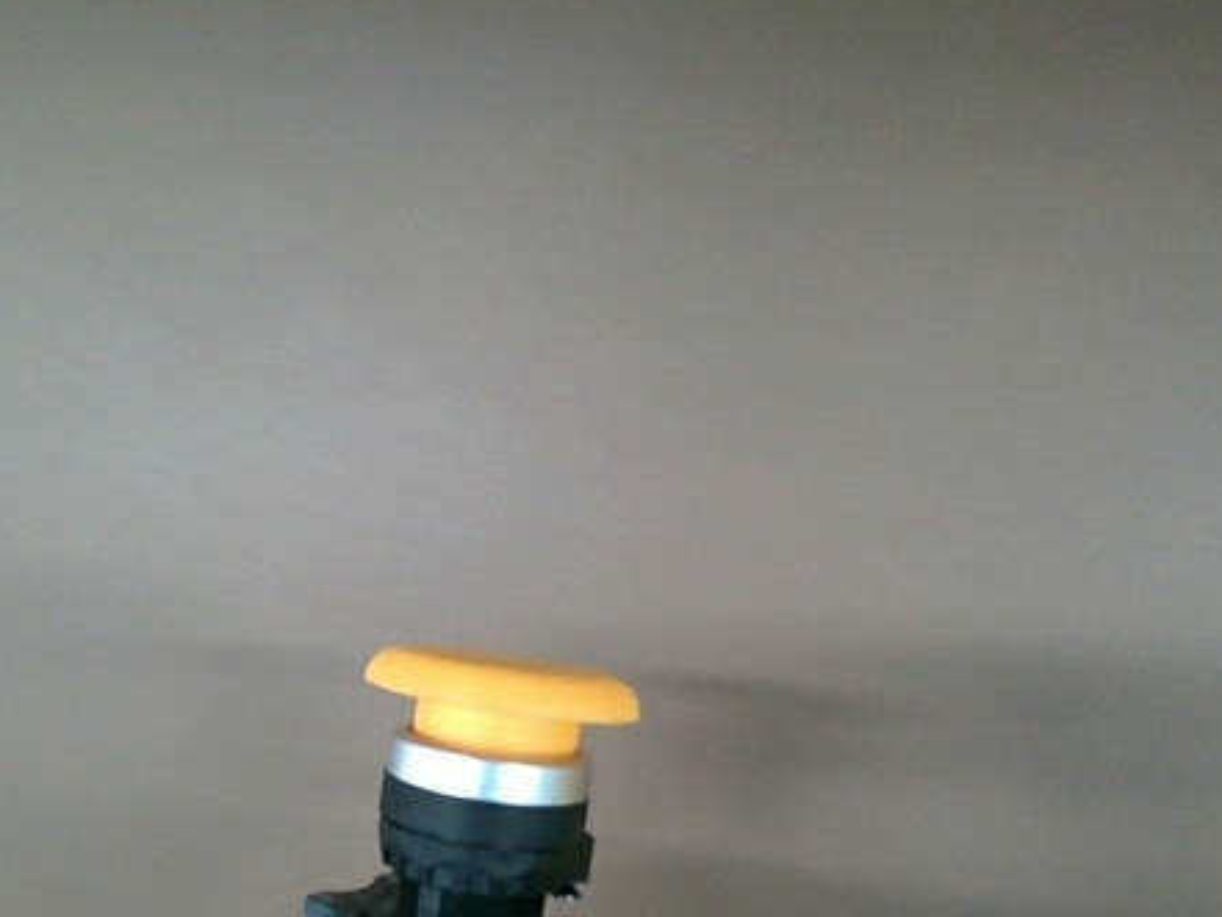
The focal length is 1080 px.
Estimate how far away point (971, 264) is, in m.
0.24
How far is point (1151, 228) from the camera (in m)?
0.23
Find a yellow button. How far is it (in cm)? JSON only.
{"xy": [491, 705], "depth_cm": 14.7}
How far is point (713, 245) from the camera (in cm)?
24.3
